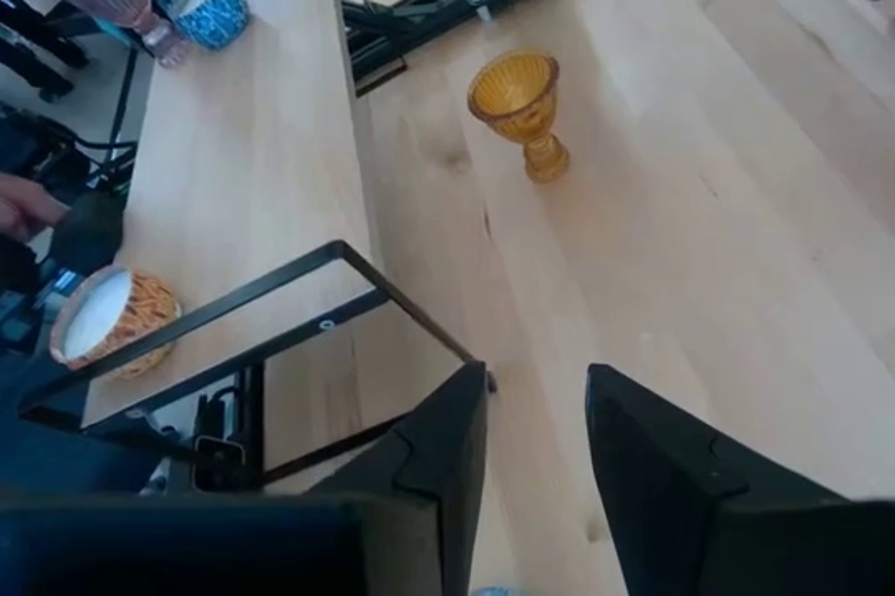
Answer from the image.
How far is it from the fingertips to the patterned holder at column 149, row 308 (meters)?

0.264m.

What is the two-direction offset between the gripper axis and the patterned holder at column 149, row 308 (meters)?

0.195m left and 0.052m down.

